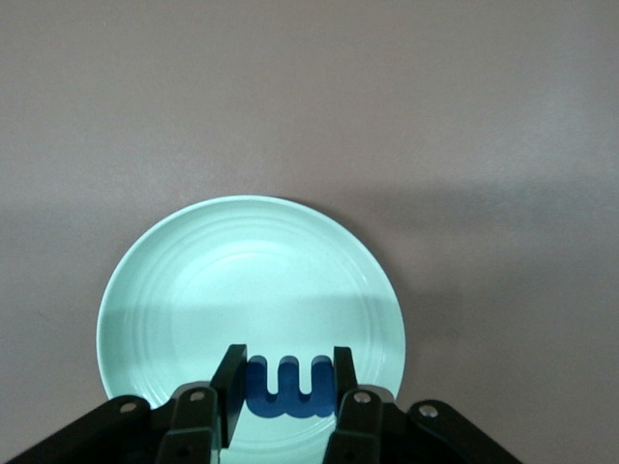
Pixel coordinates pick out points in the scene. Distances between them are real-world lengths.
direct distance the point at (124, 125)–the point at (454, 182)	22.8cm
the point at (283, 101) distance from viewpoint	25.1cm
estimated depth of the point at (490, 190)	25.7cm
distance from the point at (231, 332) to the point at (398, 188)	15.3cm
